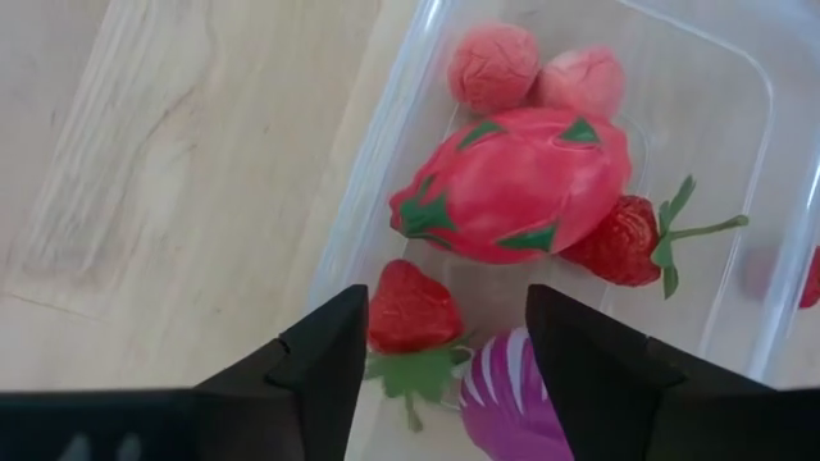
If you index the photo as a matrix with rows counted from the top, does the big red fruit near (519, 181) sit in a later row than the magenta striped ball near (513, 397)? no
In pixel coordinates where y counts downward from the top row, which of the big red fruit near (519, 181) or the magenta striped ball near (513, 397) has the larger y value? the magenta striped ball
